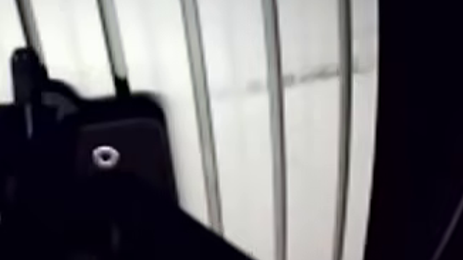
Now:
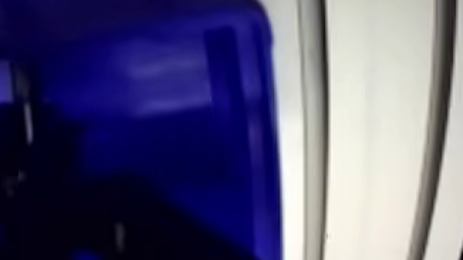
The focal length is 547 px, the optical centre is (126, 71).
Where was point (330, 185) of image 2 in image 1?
out of view
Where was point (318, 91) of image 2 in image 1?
out of view
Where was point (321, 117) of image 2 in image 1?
out of view
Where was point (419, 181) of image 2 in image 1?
out of view
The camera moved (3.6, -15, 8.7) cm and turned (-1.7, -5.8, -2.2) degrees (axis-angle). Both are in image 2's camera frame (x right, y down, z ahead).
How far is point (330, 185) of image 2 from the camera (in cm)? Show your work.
Same point in image 1: out of view, so can't triangulate
Depth by eye ~ 20.2 cm
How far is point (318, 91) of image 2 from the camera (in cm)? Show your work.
Same point in image 1: out of view, so can't triangulate
Depth by eye ~ 19.0 cm
